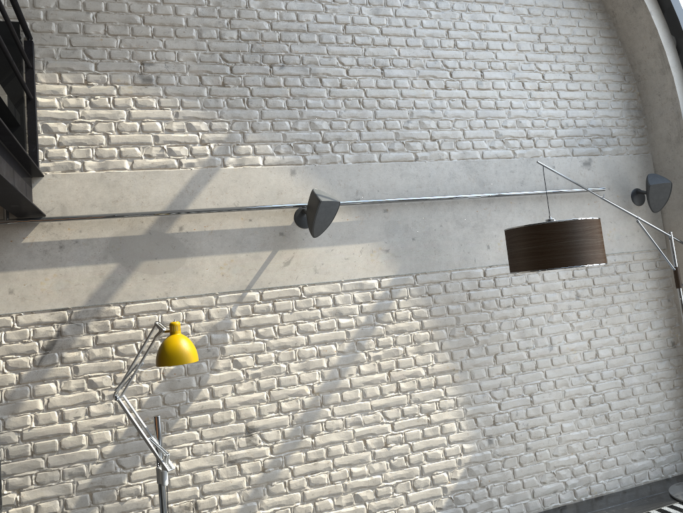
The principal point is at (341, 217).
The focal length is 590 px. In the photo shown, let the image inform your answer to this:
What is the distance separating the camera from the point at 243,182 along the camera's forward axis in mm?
3763

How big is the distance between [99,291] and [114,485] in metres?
1.08

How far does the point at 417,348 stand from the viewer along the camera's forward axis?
399 cm

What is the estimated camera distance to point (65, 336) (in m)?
3.32

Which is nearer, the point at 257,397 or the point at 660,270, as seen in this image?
the point at 257,397

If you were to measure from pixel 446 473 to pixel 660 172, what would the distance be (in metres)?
2.94

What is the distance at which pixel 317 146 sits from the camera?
3956mm

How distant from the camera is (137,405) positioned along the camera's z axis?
11.1 feet

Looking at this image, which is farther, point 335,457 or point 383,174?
point 383,174

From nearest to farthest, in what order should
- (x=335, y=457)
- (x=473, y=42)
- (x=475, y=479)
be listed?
(x=335, y=457)
(x=475, y=479)
(x=473, y=42)

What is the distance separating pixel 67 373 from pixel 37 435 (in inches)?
13.8

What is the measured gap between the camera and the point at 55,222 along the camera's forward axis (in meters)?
3.39

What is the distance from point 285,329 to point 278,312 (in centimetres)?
11

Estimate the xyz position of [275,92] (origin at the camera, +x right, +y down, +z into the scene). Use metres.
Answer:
(-0.44, -0.83, 3.92)

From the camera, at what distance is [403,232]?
4071 mm

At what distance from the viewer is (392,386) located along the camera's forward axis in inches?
153

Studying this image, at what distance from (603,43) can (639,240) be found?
165cm

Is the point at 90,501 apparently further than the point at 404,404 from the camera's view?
No

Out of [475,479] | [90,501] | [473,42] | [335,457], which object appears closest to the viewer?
[90,501]

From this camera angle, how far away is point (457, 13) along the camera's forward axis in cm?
447

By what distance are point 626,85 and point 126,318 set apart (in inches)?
167

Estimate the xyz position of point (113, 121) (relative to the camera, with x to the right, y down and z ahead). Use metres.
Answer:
(-1.38, -0.58, 3.57)

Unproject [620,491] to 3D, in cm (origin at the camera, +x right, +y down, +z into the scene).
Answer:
(205, 200, 433)
